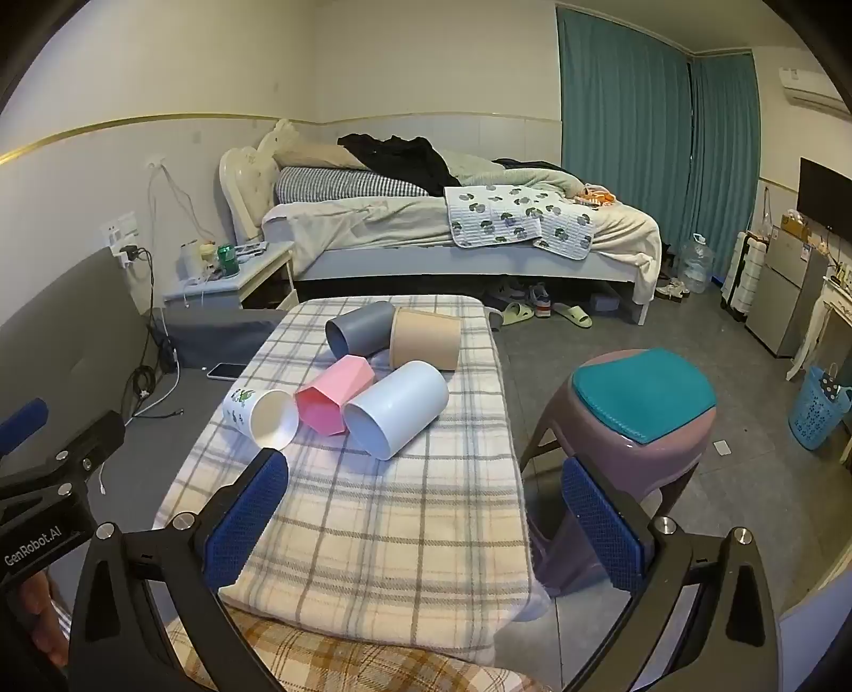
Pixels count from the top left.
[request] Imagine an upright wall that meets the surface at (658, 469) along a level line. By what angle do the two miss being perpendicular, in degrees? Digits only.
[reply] 78
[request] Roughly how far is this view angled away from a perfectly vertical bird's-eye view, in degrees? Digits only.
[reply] 57
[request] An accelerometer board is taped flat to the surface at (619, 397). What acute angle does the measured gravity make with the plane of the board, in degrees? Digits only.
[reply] 89
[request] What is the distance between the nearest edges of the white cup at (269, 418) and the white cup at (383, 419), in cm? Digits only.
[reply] 7.3
